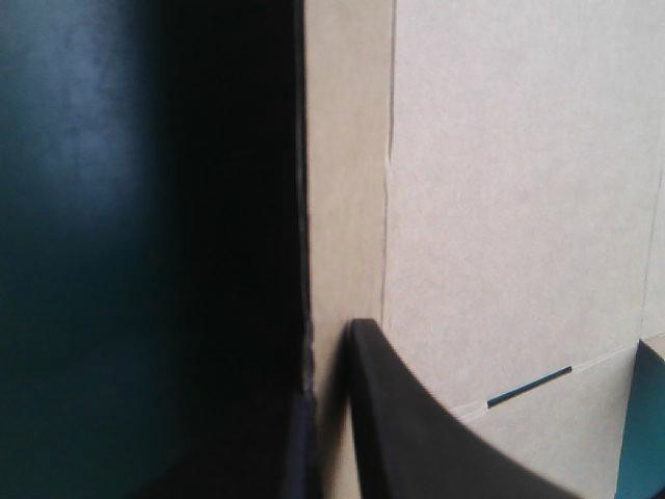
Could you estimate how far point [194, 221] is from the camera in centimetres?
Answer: 14.2 centimeters from the camera.
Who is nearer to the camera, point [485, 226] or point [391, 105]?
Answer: The closer one is point [391, 105].
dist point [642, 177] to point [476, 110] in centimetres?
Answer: Straight line: 12.1 centimeters.
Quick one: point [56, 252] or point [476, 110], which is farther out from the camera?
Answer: That would be point [476, 110].
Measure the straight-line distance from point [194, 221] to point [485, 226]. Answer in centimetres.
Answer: Approximately 11.9 centimeters.
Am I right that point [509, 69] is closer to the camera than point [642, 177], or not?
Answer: yes
